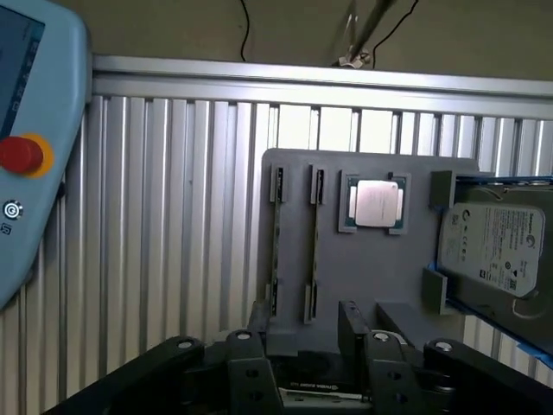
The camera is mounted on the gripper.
Q: Next: the hard drive at (496, 247) or the ram at (276, 238), which is closer to the camera?
[A] the hard drive [B] the ram
A: A
Q: Could you estimate how far the processor chip at (376, 204) is from the camera?
[A] 310 mm [B] 471 mm
A: A
Q: Depth of point (227, 197) from the viewer?
[A] 332 mm [B] 565 mm [C] 114 mm [D] 195 mm
A: A
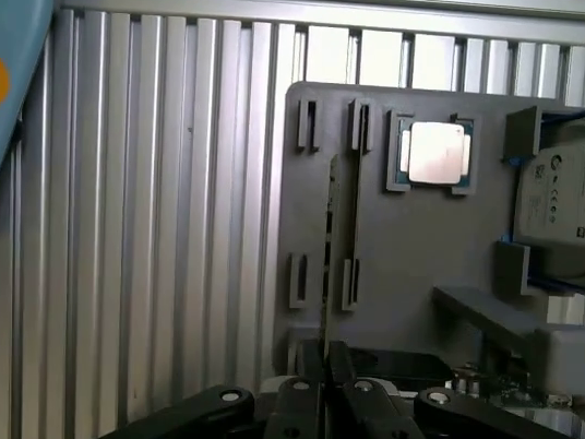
Q: Next: the hard drive at (582, 191) or point (381, 108), which is closer to the camera?
[A] point (381, 108) [B] the hard drive at (582, 191)
A: B
Q: Could you estimate how far the grey holder at (396, 268) is from the camera?
[A] 1295 mm [B] 2619 mm [C] 317 mm [D] 641 mm
A: C
Q: Depth of the processor at (434, 153) from the viewer?
[A] 179 mm [B] 301 mm
A: B
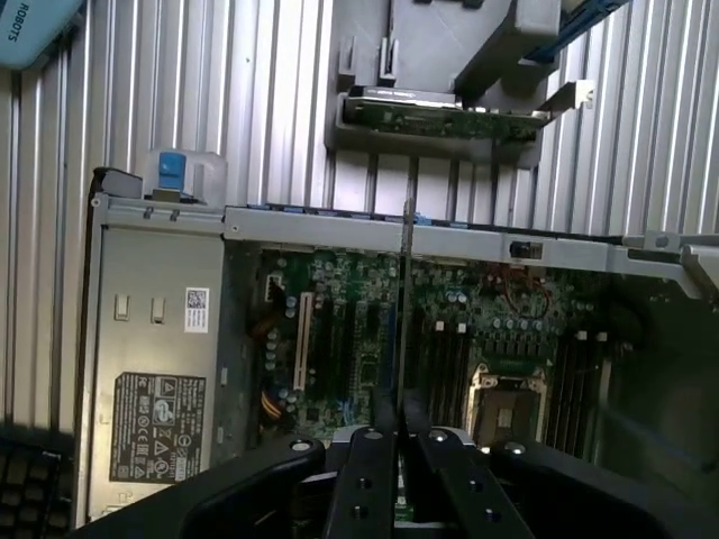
Q: Next: point (601, 477) or point (433, 211), which is closer to the camera?
[A] point (433, 211) [B] point (601, 477)
A: B
Q: Could you estimate how far point (235, 188) is from the camera?
[A] 267 mm [B] 403 mm
A: B
Q: Depth of point (407, 33) from the viewer?
[A] 852 mm [B] 403 mm
A: B
